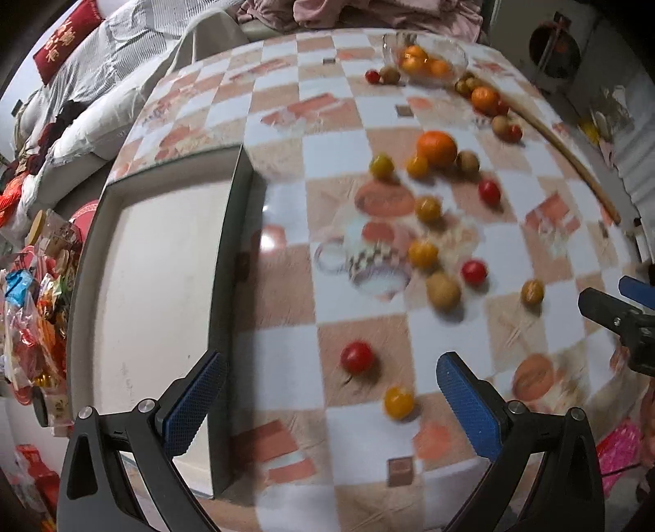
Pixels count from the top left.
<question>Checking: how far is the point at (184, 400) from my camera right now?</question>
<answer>Roughly 7.0 centimeters.</answer>
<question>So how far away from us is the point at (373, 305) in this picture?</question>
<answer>Approximately 18.0 centimeters.</answer>
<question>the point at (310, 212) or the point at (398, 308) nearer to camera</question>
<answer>Looks like the point at (398, 308).</answer>
